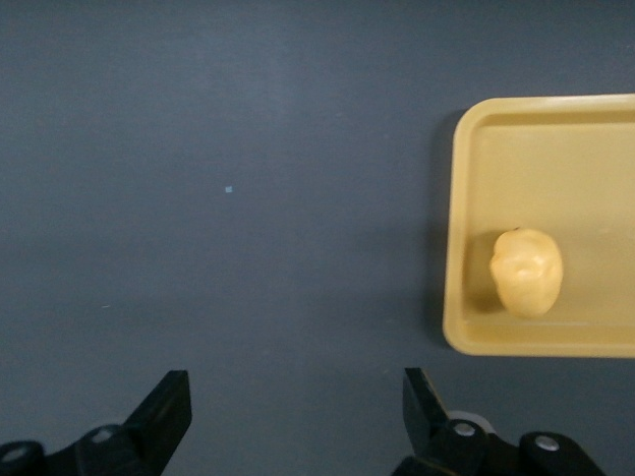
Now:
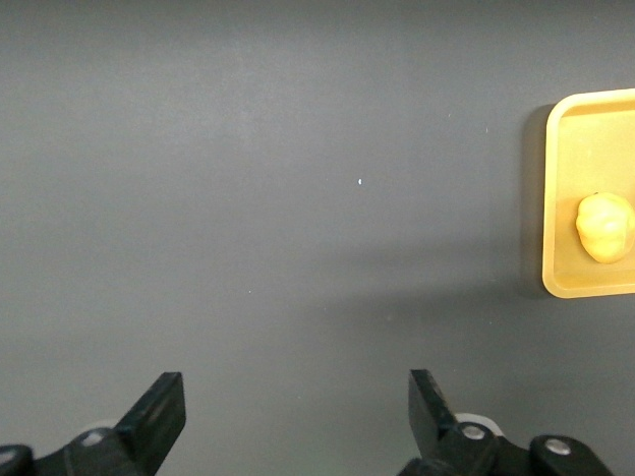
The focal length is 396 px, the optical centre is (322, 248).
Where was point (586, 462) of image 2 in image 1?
on the gripper
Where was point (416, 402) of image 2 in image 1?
on the gripper
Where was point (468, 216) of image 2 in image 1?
[355, 241]
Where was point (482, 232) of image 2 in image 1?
[373, 262]
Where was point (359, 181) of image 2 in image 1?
[222, 187]
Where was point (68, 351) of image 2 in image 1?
out of view
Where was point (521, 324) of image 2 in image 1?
hidden
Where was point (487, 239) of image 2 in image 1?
[379, 271]
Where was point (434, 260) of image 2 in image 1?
[312, 291]
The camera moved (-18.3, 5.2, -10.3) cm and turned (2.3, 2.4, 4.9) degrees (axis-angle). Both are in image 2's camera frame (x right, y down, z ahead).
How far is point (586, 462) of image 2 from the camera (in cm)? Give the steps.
Same point in image 1: it moves with the camera, so can't triangulate
Depth by eye ≈ 9.2 cm
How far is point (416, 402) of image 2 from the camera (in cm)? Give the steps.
Same point in image 1: it moves with the camera, so can't triangulate
Depth by eye ≈ 13.7 cm
